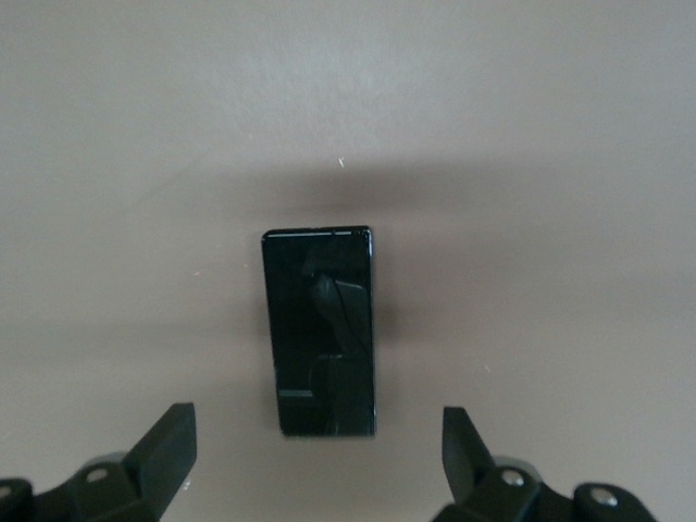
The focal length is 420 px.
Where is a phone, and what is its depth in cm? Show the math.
Location: (318, 269)
Opposite edges: (270, 334), (372, 330)
Size in the image = √((372 − 270)² + (334 − 330)²) = 102 px
True size ≈ 6.8 cm
Distance from the camera = focal length × true size ÷ size in the image = 420 × 6.8 ÷ 102 = 28.0 cm
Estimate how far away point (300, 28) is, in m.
0.242
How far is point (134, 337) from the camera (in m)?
0.297
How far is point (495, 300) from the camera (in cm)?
28.9
